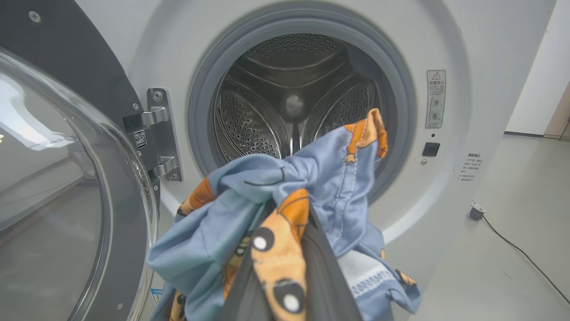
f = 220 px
farther one between the surface at x=421, y=166 and the steel drum at pixel x=285, y=102 ... the steel drum at pixel x=285, y=102
the surface at x=405, y=72 z distance from camera ... 0.281 metres
sensor-to-surface at x=89, y=61 distance ... 0.184 metres
camera range to the surface at x=170, y=205 ... 0.341 metres
distance camera to the surface at x=398, y=170 ... 0.357 metres
